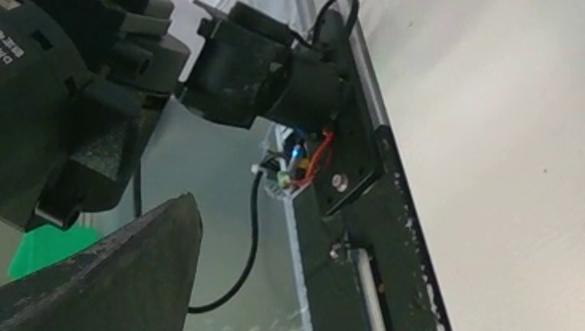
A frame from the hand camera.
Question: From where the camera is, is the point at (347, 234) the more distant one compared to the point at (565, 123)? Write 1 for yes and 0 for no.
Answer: 1

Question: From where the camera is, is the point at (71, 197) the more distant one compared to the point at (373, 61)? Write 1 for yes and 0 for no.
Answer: 0

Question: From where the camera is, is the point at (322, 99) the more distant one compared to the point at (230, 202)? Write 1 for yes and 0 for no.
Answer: 0

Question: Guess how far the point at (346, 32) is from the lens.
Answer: About 60.0 cm.

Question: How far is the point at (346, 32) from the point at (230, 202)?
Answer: About 21.0 cm.

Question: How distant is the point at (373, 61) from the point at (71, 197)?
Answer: About 38.0 cm.

